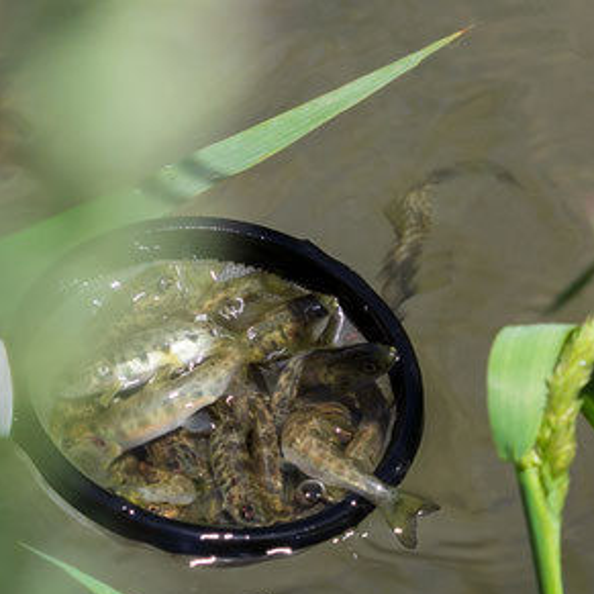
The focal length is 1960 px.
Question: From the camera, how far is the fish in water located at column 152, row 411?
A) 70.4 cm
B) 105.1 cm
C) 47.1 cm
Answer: A)

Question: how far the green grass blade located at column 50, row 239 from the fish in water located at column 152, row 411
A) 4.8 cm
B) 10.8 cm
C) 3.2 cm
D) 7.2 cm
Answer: D)

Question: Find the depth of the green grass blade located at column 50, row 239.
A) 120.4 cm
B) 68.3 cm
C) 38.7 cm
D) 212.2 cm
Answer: B)

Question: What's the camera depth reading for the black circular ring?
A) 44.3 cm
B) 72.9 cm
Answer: B)

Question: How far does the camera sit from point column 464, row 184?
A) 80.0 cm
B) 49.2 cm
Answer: A)

